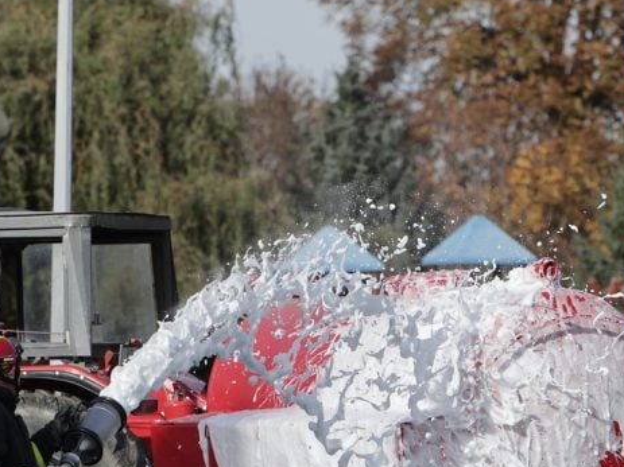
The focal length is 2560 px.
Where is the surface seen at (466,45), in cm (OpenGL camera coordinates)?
(326, 397, -5398)

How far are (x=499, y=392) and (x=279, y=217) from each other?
27.5m

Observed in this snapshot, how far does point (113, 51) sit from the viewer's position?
37479 mm

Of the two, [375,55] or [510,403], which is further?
[375,55]

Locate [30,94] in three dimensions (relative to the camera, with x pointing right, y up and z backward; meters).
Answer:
(-4.03, 1.99, -36.63)

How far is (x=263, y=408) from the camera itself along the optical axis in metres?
14.0

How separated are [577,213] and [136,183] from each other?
18.8 meters

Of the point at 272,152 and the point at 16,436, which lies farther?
the point at 272,152

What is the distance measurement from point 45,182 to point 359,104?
34183mm

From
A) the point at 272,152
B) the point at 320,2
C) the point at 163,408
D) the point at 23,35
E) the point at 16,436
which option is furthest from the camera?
the point at 272,152

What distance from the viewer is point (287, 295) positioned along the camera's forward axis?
1350cm

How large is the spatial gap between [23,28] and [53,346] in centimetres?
2235

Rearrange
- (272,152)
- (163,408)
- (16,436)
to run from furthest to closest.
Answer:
(272,152)
(163,408)
(16,436)

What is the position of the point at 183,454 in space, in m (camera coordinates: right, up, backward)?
(-0.71, -1.22, -14.09)

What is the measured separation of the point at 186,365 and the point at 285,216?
27180mm

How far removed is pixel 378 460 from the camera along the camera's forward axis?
12.6m

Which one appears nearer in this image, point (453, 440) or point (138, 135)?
point (453, 440)

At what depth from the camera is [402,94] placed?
60732 mm

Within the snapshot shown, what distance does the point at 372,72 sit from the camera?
62.3 meters

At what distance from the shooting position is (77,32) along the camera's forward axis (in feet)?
124

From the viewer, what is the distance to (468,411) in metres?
12.9

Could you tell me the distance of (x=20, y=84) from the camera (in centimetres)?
3648

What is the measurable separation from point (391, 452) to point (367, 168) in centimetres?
5700
